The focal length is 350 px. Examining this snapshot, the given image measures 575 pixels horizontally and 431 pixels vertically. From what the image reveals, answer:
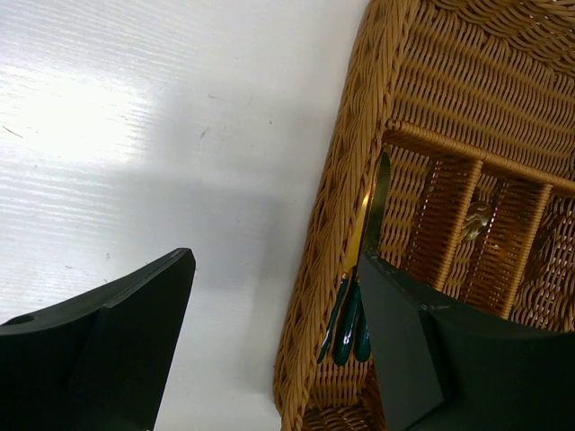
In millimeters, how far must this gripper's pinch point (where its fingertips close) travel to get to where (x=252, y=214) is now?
129

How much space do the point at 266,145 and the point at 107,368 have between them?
207 millimetres

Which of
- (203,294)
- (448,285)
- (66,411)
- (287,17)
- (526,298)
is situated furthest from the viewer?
(526,298)

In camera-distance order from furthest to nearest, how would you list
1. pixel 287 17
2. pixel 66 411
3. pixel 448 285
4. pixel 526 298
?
pixel 526 298 → pixel 448 285 → pixel 287 17 → pixel 66 411

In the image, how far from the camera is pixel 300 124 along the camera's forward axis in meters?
0.27

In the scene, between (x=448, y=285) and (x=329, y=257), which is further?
(x=448, y=285)

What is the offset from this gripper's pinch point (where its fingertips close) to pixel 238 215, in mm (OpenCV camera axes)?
(-32, -19, 122)

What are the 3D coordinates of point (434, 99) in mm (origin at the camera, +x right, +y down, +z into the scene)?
(126, -103, 301)

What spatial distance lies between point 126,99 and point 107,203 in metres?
0.07

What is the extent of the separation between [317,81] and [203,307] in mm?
197

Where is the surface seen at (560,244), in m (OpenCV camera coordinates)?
(0.282, 0.027, 0.362)

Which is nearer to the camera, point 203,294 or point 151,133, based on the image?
point 151,133

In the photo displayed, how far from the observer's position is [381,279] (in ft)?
0.38

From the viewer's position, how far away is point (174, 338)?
0.428 ft

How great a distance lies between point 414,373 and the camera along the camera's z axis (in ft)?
0.28

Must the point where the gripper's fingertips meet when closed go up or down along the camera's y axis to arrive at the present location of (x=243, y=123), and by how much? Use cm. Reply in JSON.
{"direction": "up", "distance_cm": 8.6}

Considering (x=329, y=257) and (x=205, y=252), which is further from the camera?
(x=205, y=252)

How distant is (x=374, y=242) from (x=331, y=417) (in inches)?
6.62

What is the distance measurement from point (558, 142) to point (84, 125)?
0.43 m

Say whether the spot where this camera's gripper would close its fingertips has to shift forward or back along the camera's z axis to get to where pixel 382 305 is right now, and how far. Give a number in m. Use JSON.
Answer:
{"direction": "back", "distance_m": 0.035}

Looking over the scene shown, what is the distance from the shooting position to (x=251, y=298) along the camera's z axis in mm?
290

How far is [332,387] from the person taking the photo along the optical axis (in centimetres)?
33.2

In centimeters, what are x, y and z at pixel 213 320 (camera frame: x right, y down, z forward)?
(-6.0, 8.2, 28.4)

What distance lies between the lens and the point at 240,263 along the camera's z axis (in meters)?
0.28

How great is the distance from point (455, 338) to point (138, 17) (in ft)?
0.82

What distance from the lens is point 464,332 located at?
64 mm

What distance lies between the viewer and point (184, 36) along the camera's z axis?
232 mm
